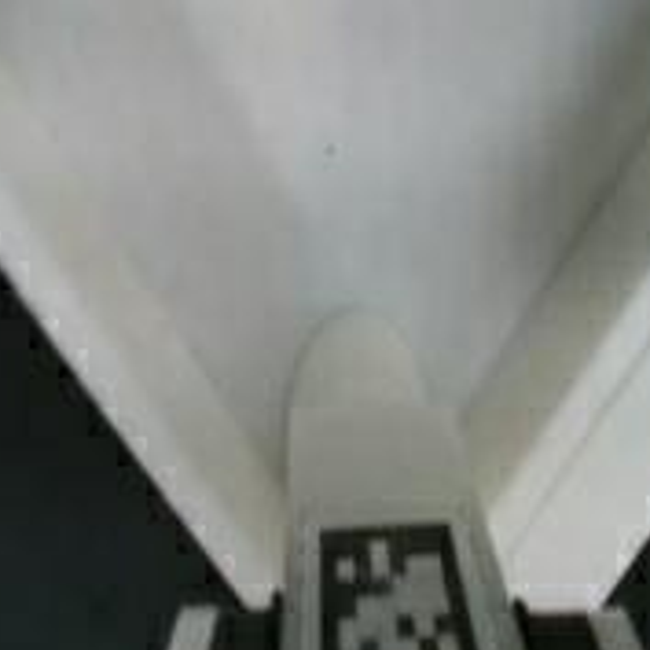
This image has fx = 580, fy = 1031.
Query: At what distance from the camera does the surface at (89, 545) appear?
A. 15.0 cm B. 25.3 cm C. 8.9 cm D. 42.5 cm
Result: A
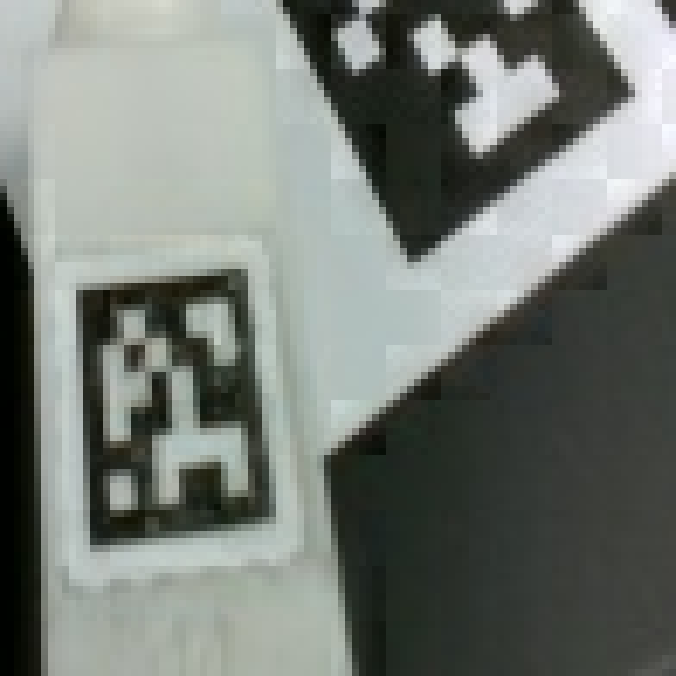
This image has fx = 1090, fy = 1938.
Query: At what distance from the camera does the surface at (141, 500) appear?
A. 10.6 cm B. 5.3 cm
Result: A
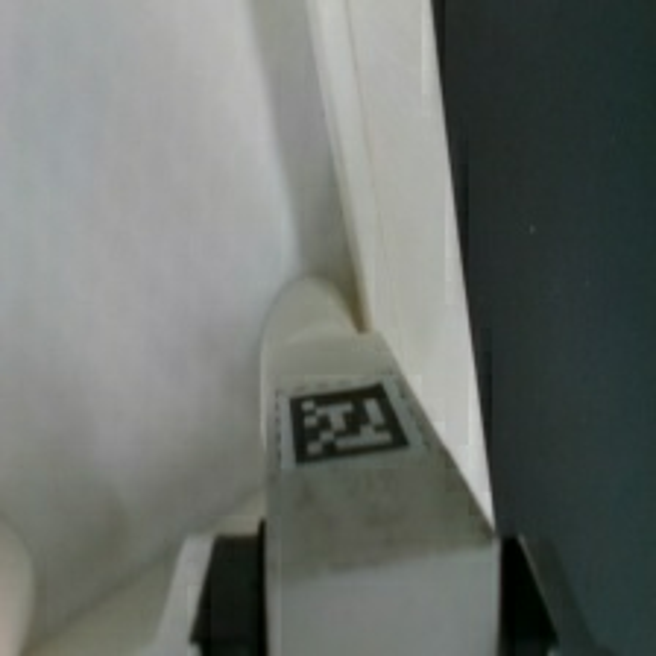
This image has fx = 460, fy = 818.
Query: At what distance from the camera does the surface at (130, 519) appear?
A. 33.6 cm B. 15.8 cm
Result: B
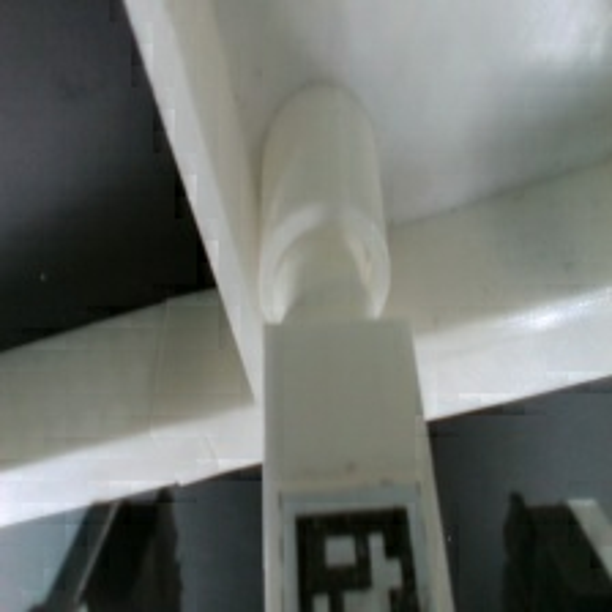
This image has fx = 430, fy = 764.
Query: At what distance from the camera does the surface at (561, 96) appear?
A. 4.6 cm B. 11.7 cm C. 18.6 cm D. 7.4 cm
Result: B
